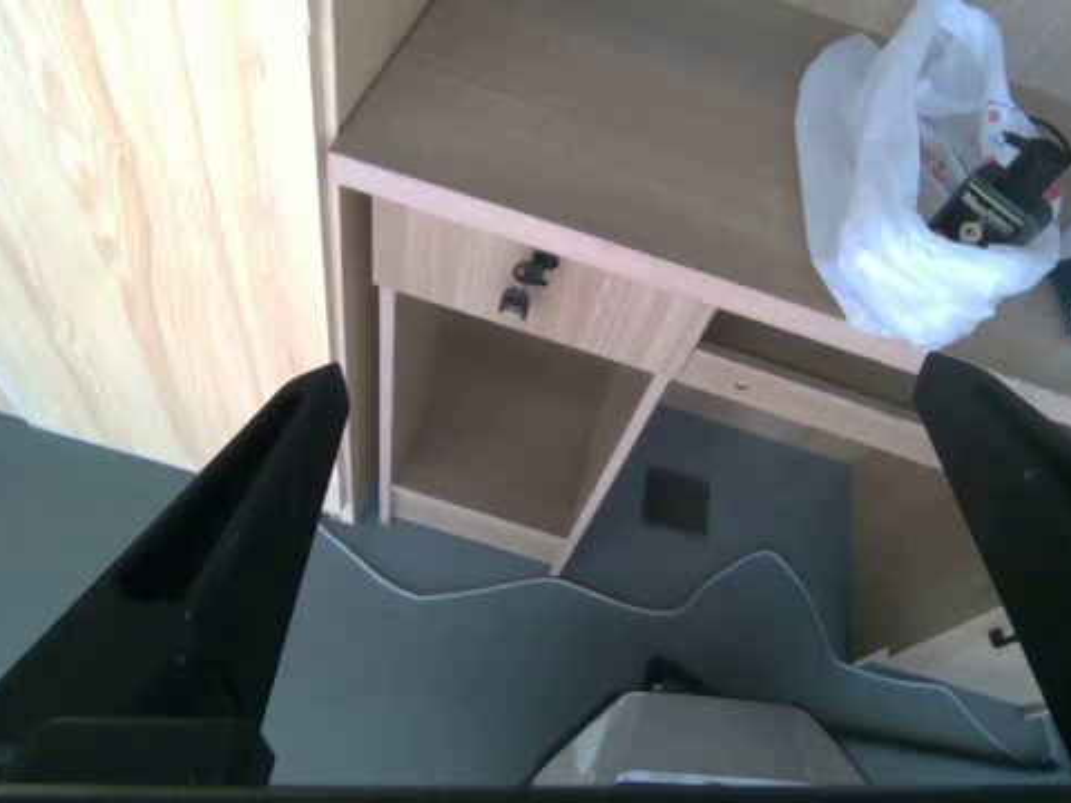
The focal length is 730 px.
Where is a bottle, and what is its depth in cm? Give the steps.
Pixel: (994, 213)
Edge pixels: (975, 170), (1043, 228)
Apparent size = √((1043 − 975)² + (228 − 170)²) = 89 px
Actual size ≈ 6.5 cm
Distance from the camera = focal length × actual size / apparent size = 730 × 6.5 / 89 = 53.3 cm
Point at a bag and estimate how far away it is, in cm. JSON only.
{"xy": [909, 112], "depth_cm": 56.1}
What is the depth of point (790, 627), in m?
1.181
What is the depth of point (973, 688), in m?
1.149
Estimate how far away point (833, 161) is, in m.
0.605
